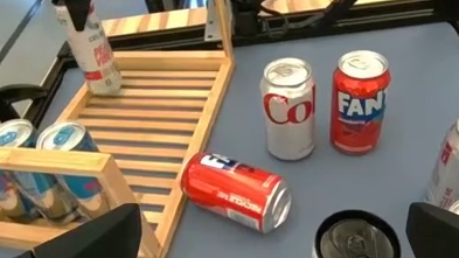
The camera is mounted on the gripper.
Scanning the image from left to right, would you reach the silver can at pixel (286, 85) before or after the gripper?
After.
If a cloth is pulled across the picture starting from the right edge, which gets covered first: the silver can at pixel (286, 85) or the red can at pixel (361, 76)?
The red can.
If the red can at pixel (361, 76) were pushed a little toward the right edge of the frame, would it get farther from the centre?
Yes.
